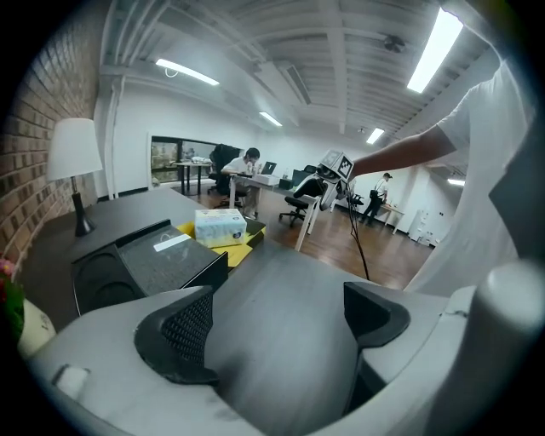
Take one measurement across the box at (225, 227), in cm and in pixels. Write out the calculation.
True size ≈ 13.2 cm
Endpoints: (195, 229), (246, 227)
Apparent size = √((246 - 195)² + (229 - 227)²) = 51 px
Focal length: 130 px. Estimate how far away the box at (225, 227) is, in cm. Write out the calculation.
Distance from the camera = focal length · true size / apparent size = 130 · 13.2 / 51 = 33.6 cm
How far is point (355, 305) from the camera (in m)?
0.062
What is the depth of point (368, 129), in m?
2.740
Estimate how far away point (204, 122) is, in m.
2.719
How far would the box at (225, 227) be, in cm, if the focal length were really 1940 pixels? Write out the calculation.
Distance from the camera = focal length · true size / apparent size = 1940 · 13.2 / 51 = 502.1 cm
